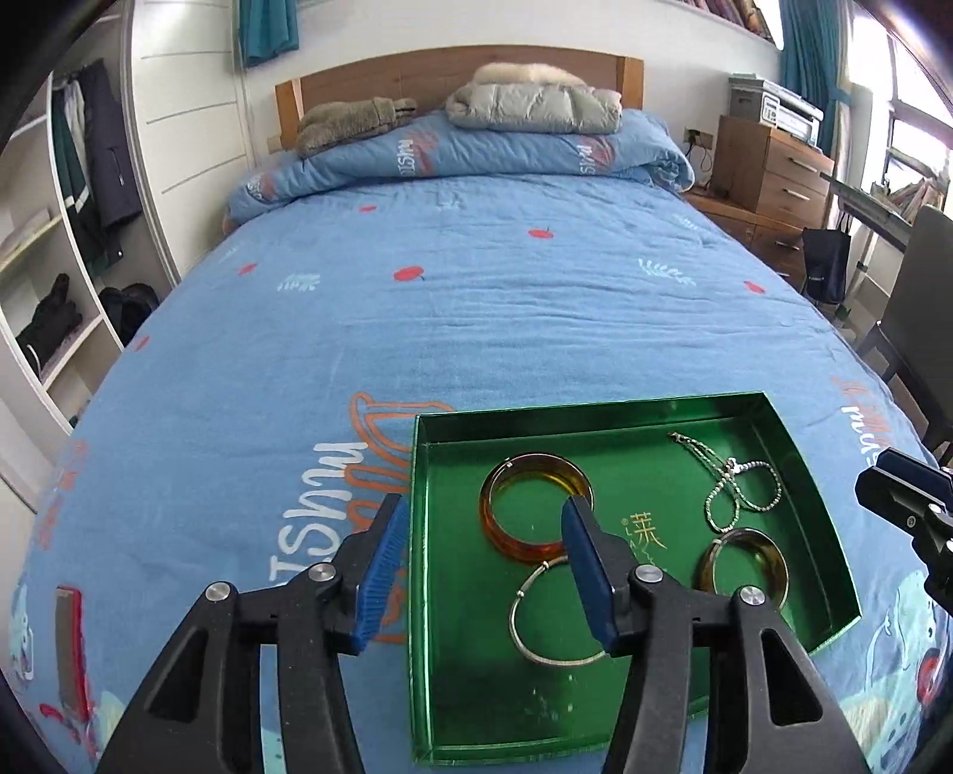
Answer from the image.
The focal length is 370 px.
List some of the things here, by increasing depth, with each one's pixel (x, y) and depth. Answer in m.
1. green tray: [475, 698], 0.154 m
2. amber bangle: [768, 554], 0.187 m
3. silver bead necklace: [726, 470], 0.243 m
4. amber bangle: [560, 471], 0.248 m
5. gray folded blanket: [528, 107], 0.803 m
6. gray folded blanket: [326, 126], 0.815 m

